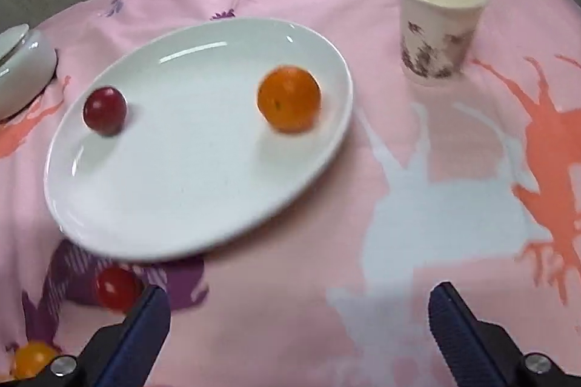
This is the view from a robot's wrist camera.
[request] Looking at a see-through print of this image from the printed side, is the paper cup to the left or right of the glossy bright red tomato located at (x=119, y=289)?
[reply] right
[request] In this photo, which edge of the glossy bright red tomato located at (x=119, y=289) faces toward the orange located at (x=288, y=100): right or left?
[reply] right
[request] To move the view from the orange located at (x=288, y=100) over to the paper cup, should the camera pan right or left?
[reply] right
